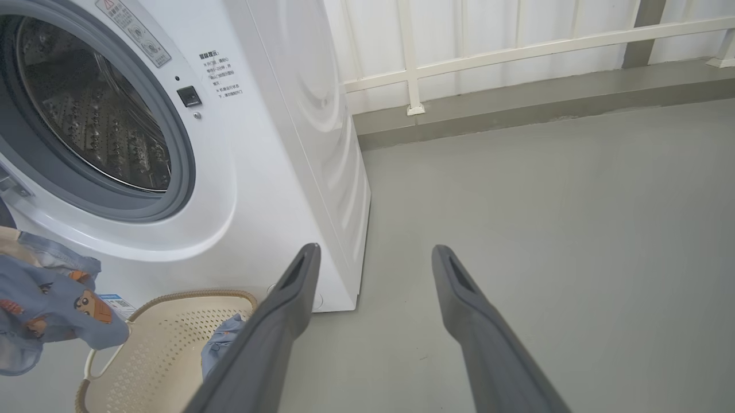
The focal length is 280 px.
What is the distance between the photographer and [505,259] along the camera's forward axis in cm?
59.0

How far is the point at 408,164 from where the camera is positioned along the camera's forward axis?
0.990 m

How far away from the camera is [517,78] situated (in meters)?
1.155

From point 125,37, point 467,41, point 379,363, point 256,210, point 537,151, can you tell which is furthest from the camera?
point 467,41

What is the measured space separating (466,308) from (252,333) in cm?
5.5

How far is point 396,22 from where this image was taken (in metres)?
1.021

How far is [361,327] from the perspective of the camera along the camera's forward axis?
54.6cm

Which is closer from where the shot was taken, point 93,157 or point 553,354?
point 553,354

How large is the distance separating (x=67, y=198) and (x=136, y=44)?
0.330 metres

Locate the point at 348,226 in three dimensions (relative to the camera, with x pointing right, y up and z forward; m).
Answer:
(-0.032, -0.043, 0.576)

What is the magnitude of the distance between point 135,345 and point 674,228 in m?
1.069

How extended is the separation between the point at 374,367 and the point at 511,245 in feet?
1.251

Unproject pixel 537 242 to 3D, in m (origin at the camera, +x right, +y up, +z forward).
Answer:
(0.368, -0.080, 0.604)

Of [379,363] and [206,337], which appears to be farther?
[206,337]

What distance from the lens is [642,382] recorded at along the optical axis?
0.371 meters

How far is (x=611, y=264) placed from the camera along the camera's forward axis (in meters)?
0.522

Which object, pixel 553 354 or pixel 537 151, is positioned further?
pixel 537 151

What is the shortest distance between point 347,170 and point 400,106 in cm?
72.3

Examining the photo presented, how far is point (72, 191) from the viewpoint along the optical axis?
448 millimetres

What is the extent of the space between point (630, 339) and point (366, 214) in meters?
0.568

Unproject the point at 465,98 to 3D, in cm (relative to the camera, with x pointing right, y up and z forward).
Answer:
(41.6, 44.2, 117.8)

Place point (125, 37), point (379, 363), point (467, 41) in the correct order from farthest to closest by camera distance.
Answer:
1. point (467, 41)
2. point (379, 363)
3. point (125, 37)

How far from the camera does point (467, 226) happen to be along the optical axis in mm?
690
